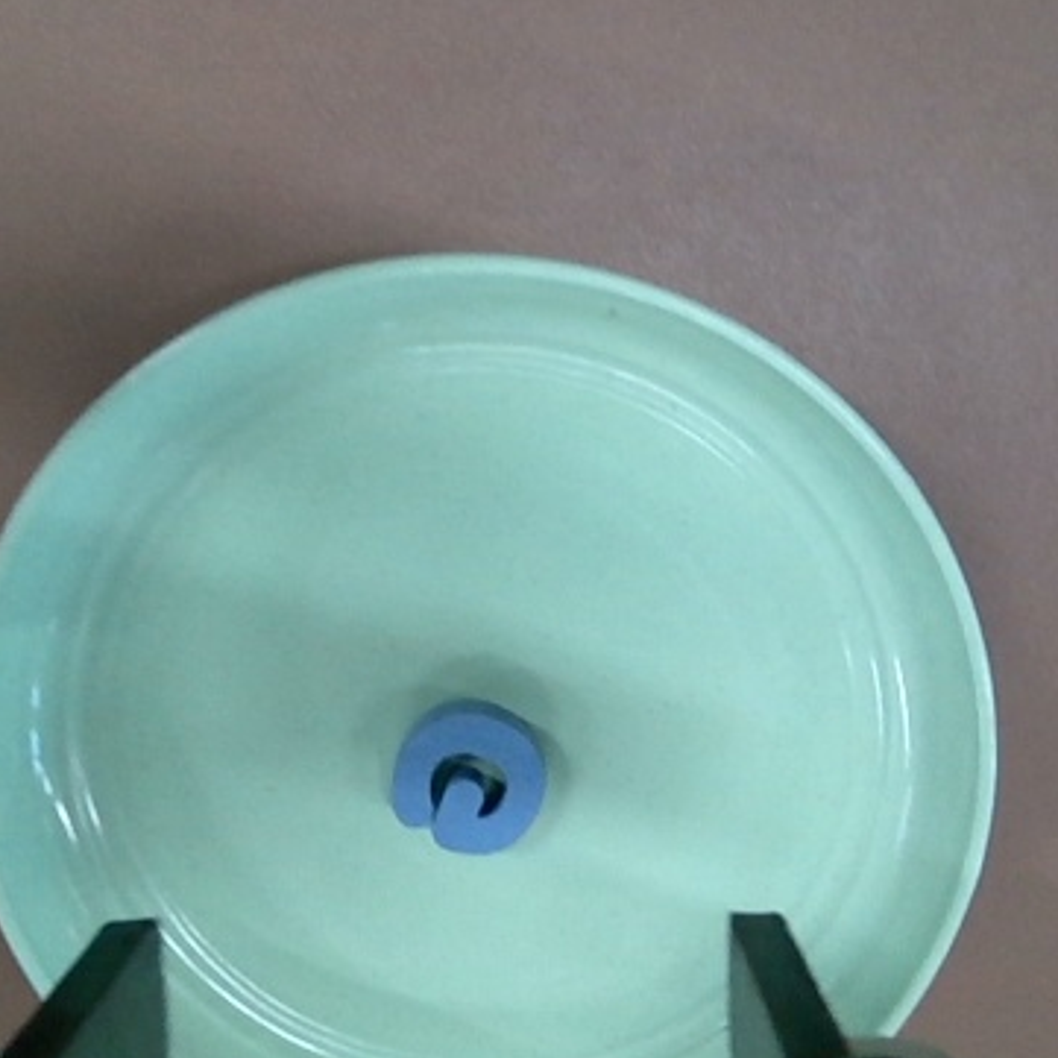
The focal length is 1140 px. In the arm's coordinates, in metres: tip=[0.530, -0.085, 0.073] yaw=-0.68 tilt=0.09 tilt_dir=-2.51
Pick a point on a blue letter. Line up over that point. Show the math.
Blue letter: at (470, 778)
Where the gripper would land: (470, 766)
Gap right in the picture ~ 0.000 m
Gap up in the picture ~ -0.003 m
Picture right, in the arm's axes = (cos(yaw), sin(yaw)) = (cos(-0.68), sin(-0.68)) = (0.778, -0.629)
Picture up, in the arm's axes = (-sin(yaw), cos(yaw)) = (0.629, 0.778)
Move = gap right * picture right + gap up * picture up = 0.000 * (0.778, -0.629) + (-0.003) * (0.629, 0.778) = (-0.002, -0.002) m
Goal = tip + move = (0.530, -0.085) + (-0.002, -0.002) = (0.528, -0.087) m
Distance to move = sqrt((-0.002)**2 + (-0.002)**2) = 0.003 m
Lined up already (within 0.02 m)? 0.003 < 0.02, so yes
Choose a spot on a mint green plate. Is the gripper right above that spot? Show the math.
Mint green plate: at (748, 593)
Where the gripper would land: (470, 766)
Gap right in the picture ~ 0.056 m
Gap up in the picture ~ 0.034 m
Picture right, in the arm's axes = (cos(yaw), sin(yaw)) = (cos(-0.68), sin(-0.68)) = (0.778, -0.629)
Picture up, in the arm's axes = (-sin(yaw), cos(yaw)) = (0.629, 0.778)
Move = gap right * picture right + gap up * picture up = 0.056 * (0.778, -0.629) + 0.034 * (0.629, 0.778) = (0.065, -0.009) m
Goal = tip + move = (0.530, -0.085) + (0.065, -0.009) = (0.595, -0.094) m
Distance to move = sqrt(0.065**2 + (-0.009)**2) = 0.066 m
Lined up (within 0.02 m)? 0.066 >= 0.02, so no
